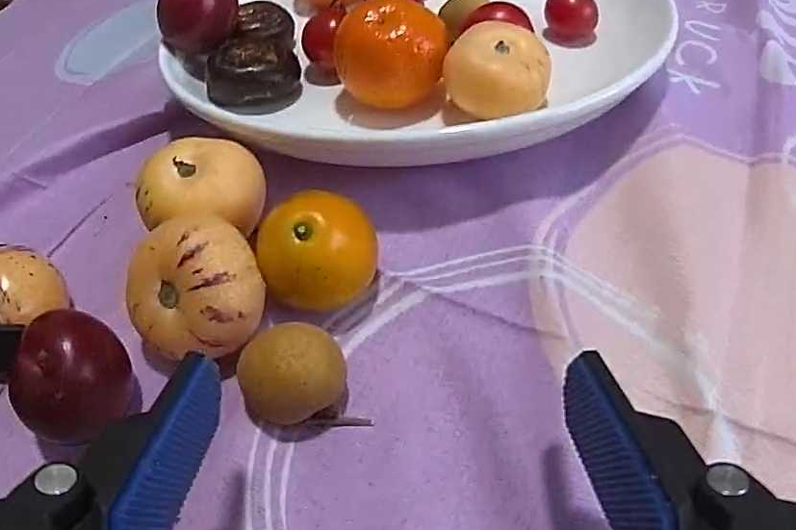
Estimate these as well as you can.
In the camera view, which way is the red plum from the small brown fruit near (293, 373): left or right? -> left
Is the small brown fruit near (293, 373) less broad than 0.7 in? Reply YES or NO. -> NO
